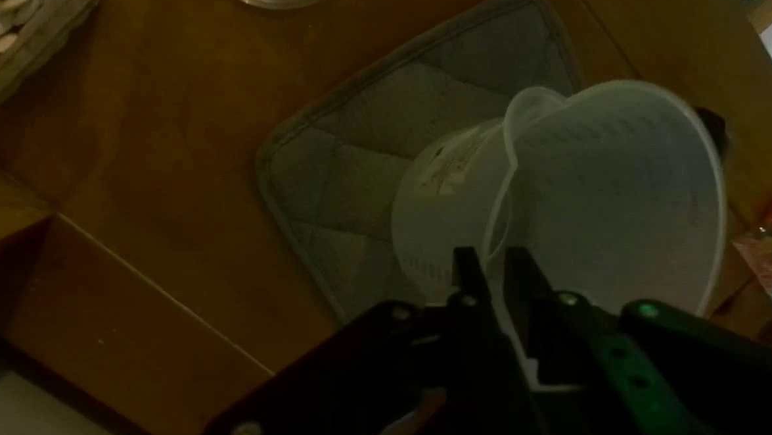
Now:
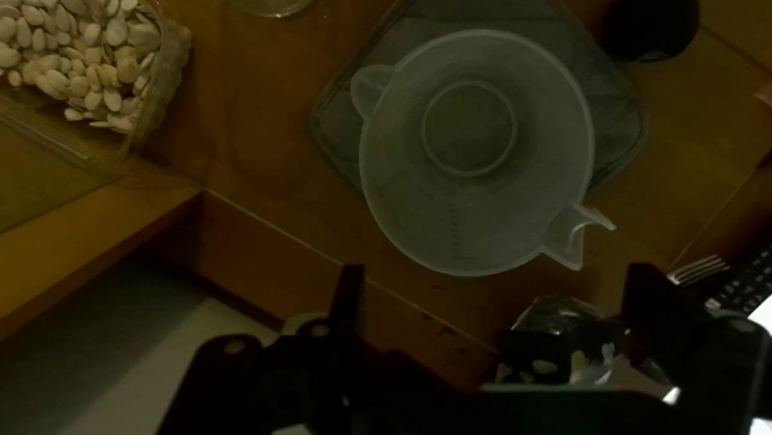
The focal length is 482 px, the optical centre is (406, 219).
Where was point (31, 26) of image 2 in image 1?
out of view
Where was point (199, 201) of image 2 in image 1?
[42, 229]
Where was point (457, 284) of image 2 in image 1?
hidden
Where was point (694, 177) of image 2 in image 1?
hidden
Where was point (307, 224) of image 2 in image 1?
[210, 292]
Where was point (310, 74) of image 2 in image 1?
[273, 94]
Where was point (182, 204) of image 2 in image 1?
[14, 236]
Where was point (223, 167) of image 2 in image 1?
[98, 188]
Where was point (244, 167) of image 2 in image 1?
[135, 195]
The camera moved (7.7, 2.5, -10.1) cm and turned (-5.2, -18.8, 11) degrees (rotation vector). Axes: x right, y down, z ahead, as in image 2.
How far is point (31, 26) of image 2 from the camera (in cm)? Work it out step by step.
Same point in image 1: out of view, so can't triangulate
Depth by eye ≈ 35.0 cm
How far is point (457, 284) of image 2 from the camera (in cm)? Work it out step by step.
Same point in image 1: hidden, so can't triangulate
Depth by eye ≈ 43.1 cm
